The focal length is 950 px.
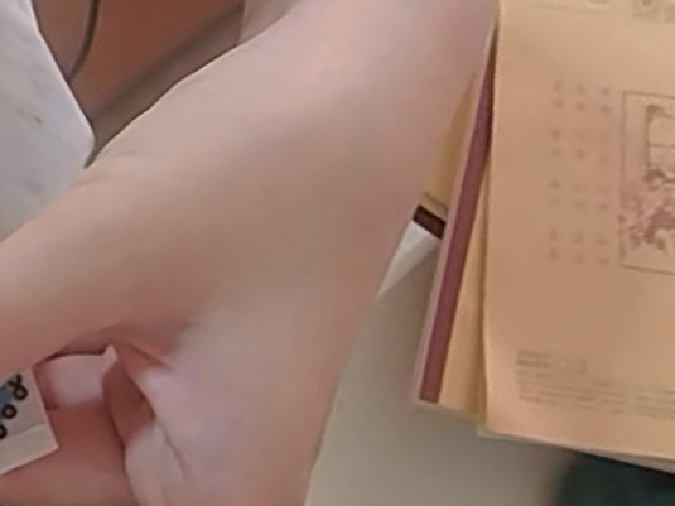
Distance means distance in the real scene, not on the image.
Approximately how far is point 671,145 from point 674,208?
33 millimetres

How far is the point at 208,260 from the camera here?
0.477ft

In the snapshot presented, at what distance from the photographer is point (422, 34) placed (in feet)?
0.531

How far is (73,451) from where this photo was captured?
163 mm

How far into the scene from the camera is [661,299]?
47.7 cm

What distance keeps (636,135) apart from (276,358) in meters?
0.395

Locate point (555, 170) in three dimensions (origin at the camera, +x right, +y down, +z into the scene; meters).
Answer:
(0.104, -0.039, 0.490)

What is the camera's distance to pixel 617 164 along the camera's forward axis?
1.630 ft

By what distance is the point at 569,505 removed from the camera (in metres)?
0.496

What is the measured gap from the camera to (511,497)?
19.43 inches

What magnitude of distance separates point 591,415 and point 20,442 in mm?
335

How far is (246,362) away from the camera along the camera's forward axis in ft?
0.483

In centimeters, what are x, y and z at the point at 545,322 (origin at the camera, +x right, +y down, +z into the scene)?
(9.5, 3.3, 46.1)

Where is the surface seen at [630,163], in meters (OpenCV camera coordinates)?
(0.140, -0.042, 0.499)

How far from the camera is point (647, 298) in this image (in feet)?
1.565
